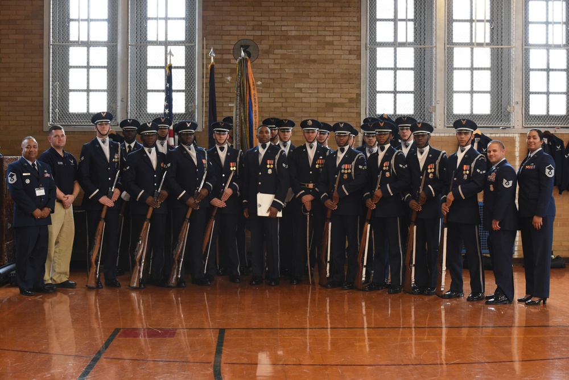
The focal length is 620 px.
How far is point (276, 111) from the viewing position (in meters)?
8.80

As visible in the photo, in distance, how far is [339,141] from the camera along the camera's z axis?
6418 millimetres

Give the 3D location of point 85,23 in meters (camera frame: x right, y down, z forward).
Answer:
(-2.90, -2.43, 9.05)

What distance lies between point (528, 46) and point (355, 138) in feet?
9.63

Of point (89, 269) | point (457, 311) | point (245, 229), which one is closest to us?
point (457, 311)

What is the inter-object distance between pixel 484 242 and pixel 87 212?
17.5 ft

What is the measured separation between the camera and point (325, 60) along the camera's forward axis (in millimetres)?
8852

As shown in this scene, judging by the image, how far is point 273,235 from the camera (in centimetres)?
653

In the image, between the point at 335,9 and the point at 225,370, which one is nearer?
the point at 225,370

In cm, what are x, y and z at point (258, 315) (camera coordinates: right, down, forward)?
(-22, 105, 520)

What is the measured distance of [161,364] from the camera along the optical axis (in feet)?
12.5

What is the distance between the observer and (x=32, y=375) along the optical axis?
3.63 m

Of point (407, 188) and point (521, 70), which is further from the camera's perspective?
point (521, 70)

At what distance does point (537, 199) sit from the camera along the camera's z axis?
18.3ft

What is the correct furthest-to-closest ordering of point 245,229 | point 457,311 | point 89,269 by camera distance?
1. point 245,229
2. point 89,269
3. point 457,311

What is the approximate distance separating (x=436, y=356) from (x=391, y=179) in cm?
252

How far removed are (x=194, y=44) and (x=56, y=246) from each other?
377 centimetres

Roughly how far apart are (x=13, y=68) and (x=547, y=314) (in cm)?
754

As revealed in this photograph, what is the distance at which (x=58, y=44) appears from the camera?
8922 mm

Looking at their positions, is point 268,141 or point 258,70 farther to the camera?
point 258,70

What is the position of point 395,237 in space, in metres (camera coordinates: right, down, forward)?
(1.12, 0.48, 6.22)

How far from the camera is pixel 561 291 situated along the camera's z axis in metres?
6.50

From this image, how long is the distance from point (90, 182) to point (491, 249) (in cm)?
415
